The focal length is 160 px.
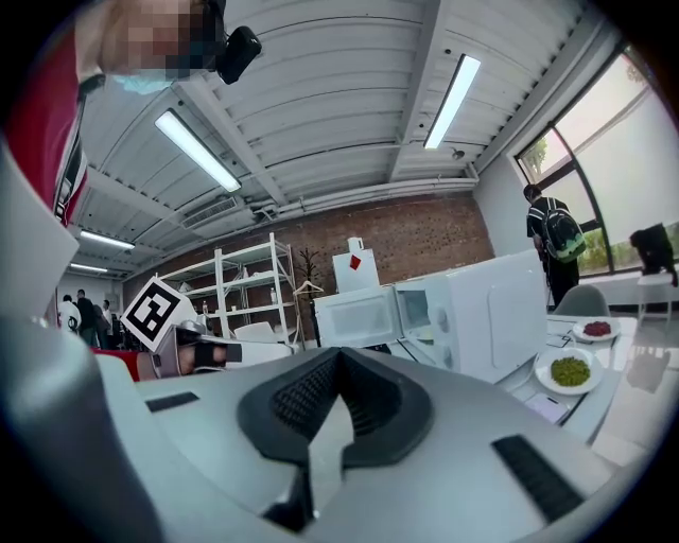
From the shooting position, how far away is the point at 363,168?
7.004 ft

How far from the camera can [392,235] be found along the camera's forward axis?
7.781 ft

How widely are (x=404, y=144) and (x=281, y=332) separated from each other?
2744mm

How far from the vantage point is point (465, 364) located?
0.20 meters

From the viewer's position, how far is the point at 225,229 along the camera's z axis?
2435 mm

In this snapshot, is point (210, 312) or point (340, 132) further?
point (210, 312)

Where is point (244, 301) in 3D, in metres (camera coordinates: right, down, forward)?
(-1.461, 0.565, 2.244)

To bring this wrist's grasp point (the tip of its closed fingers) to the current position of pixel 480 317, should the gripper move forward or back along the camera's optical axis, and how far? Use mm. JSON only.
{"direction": "forward", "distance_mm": 105}

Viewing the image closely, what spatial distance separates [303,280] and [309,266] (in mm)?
419

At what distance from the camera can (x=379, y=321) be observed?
1.867 ft

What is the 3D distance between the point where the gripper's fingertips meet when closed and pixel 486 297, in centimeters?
28.0

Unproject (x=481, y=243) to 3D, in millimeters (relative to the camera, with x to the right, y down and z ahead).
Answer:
(2442, -377, 2215)

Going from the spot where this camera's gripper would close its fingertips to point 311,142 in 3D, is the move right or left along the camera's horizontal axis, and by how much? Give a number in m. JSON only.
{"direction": "left", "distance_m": 0.307}

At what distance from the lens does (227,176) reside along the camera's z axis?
132.8cm

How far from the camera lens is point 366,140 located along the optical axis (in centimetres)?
163.6

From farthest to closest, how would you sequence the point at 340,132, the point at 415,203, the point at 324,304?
the point at 415,203
the point at 340,132
the point at 324,304

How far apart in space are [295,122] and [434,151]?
6.375 ft

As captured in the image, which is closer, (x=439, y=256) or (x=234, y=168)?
(x=234, y=168)

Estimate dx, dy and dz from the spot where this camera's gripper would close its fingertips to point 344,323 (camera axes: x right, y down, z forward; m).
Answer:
(0.027, 0.172, 0.486)

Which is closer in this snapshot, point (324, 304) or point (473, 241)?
point (324, 304)

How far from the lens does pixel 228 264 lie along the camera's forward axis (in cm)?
218.0

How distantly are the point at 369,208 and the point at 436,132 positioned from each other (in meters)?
1.45

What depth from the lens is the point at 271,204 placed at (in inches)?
87.64

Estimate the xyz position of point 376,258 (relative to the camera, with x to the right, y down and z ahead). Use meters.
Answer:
(0.548, -0.105, 2.334)

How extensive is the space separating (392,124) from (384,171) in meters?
0.85

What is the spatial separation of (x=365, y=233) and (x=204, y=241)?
119.09 inches

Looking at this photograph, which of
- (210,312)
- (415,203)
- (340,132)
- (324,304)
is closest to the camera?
(324,304)
